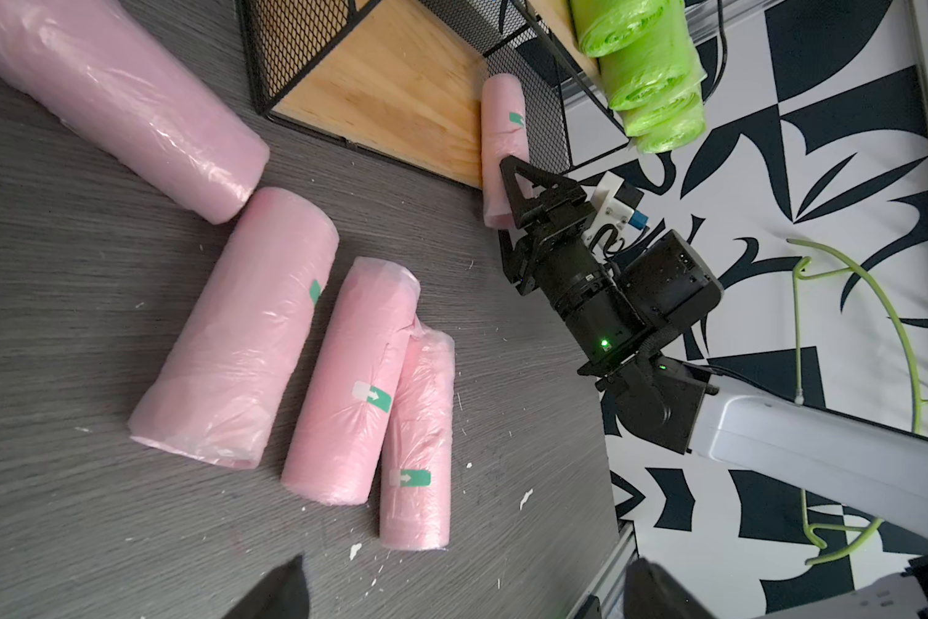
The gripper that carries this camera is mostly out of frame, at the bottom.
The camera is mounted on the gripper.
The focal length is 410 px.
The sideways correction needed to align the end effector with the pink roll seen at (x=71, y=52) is 14.6 centimeters to the left.
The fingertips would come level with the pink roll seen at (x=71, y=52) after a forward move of 12.5 centimeters.
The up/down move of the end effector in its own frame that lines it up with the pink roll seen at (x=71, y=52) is 11.3 centimeters up.
